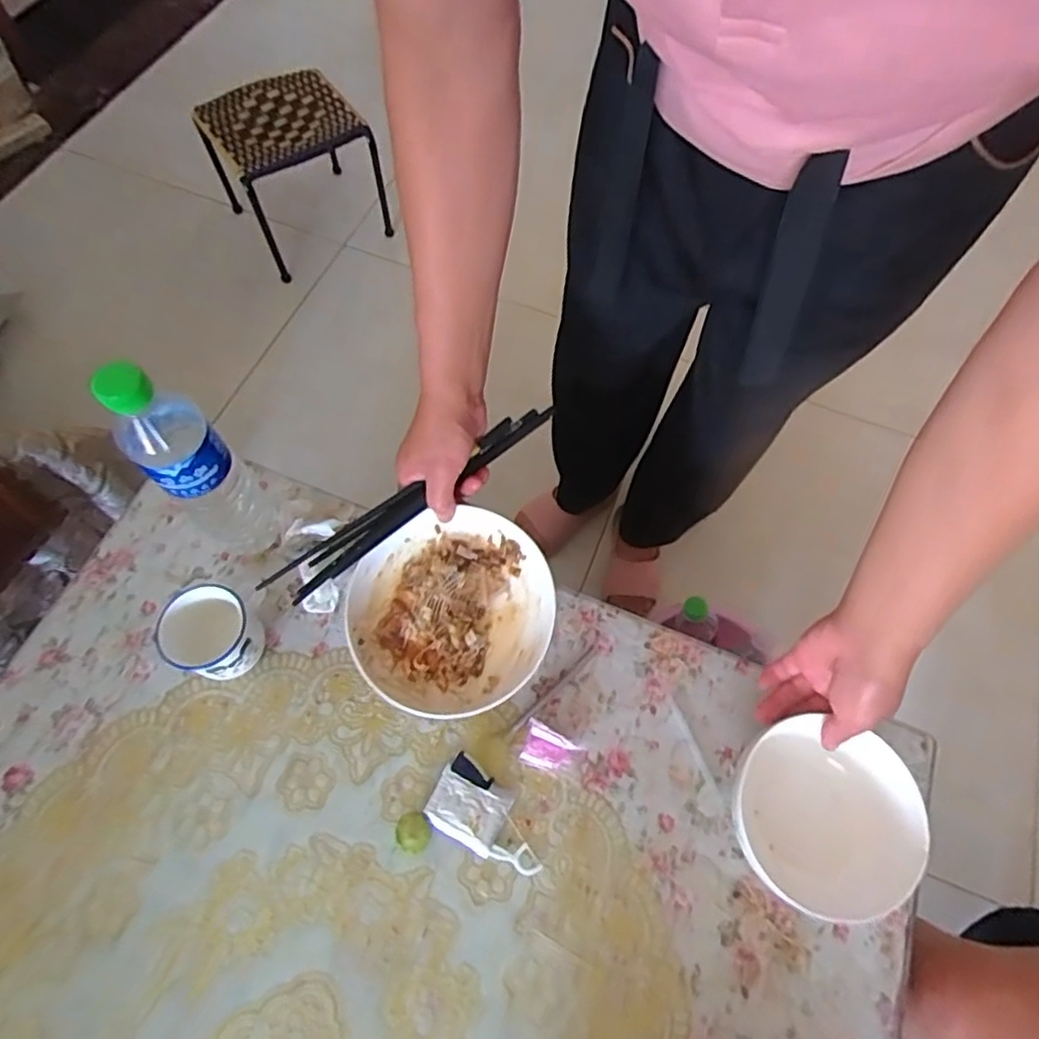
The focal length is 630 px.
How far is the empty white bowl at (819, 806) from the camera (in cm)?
50.7
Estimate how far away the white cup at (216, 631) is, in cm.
54.6
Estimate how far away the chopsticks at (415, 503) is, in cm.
54.4
